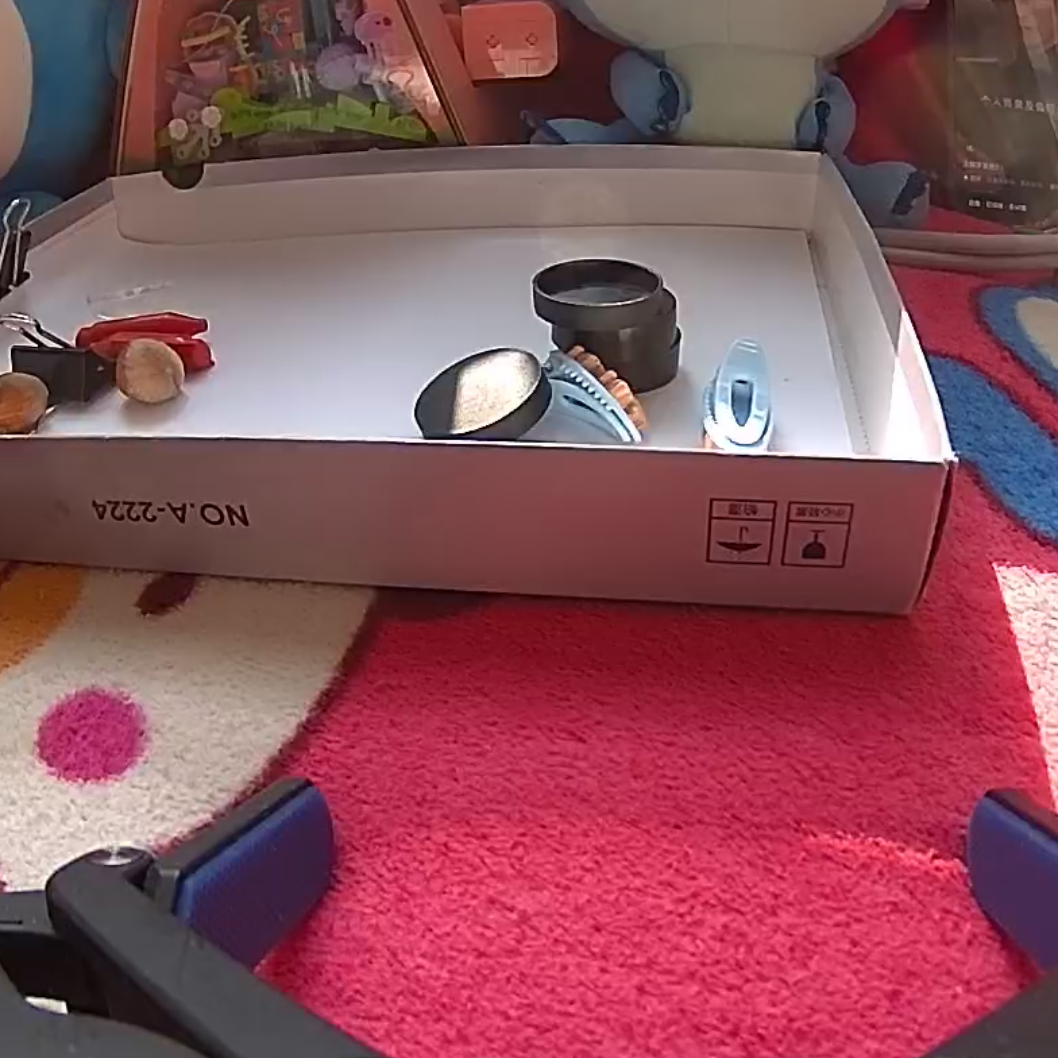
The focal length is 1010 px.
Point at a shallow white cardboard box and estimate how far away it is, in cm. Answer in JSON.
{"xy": [404, 521], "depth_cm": 18.6}
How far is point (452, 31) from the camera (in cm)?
36.8
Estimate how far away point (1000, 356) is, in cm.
28.5
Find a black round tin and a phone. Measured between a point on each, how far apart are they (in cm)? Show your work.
Black round tin: at (606, 307), depth ~ 24.4 cm
Phone: at (1023, 54), depth ~ 39.8 cm
Gap in the image plane ~ 24.5 cm
Depth gap = 39.8 - 24.4 = 15.4 cm
Total distance = sqrt(gap in the image plane**2 + depth gap**2) = sqrt(24.5**2 + 15.4**2) = 28.9 cm
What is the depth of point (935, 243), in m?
0.352
